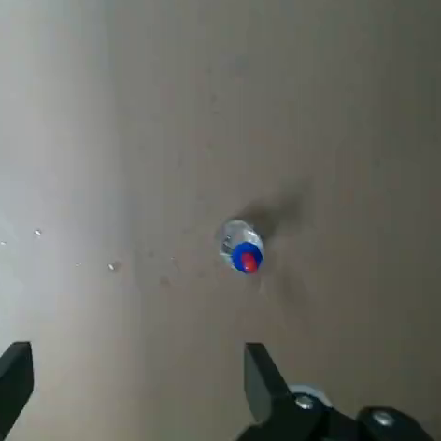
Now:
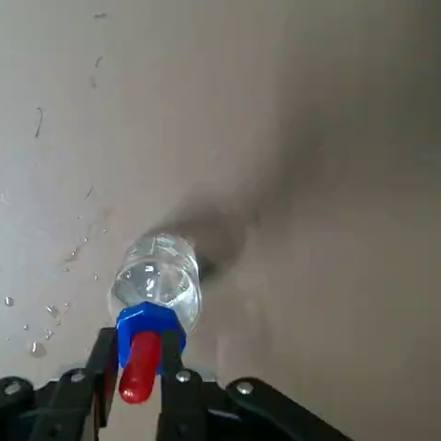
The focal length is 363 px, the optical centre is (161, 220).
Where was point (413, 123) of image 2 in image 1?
[363, 171]
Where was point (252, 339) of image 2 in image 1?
[280, 279]
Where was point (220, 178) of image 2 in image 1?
[268, 193]
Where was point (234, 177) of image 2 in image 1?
[275, 193]
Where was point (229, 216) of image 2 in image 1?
[271, 212]
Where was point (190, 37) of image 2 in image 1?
[258, 125]
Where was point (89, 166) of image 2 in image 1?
[203, 184]
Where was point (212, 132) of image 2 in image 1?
[266, 170]
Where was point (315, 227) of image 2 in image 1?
[314, 220]
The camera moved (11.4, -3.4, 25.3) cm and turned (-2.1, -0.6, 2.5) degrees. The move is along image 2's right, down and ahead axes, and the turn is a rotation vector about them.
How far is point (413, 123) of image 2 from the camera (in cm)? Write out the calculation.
Same point in image 1: (363, 171)
Lens distortion: small
With the camera's turn undone = (363, 171) rotated by (2.1, 0.6, -2.5) degrees = (367, 148)
Parallax in x = 367 − 413 = -46 px
Pixels from centre = 367 − 161 = 206 px
Depth = (focal length × move right − pixels from centre × move ahead) ÷ parallax = (363 × 11.4 − 206 × 25.3) ÷ (-46) = (4138.2 − 5211.8) ÷ (-46) = -1073.6 ÷ (-46) = 23.3 cm
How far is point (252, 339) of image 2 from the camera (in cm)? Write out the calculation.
Same point in image 1: (280, 279)
Lens distortion: small
With the camera's turn undone = (280, 279) rotated by (2.1, 0.6, -2.5) degrees = (286, 260)
Parallax in y = 260 − 339 = -79 px
Pixels from centre = 260 − 220 = 40 px
Depth = (focal length × move down − pixels from centre × move ahead) ÷ parallax = (363 × (-3.4) − 40 × 25.3) ÷ (-79) = (-1234.2 − 1012) ÷ (-79) = -2246.2 ÷ (-79) = 28.4 cm
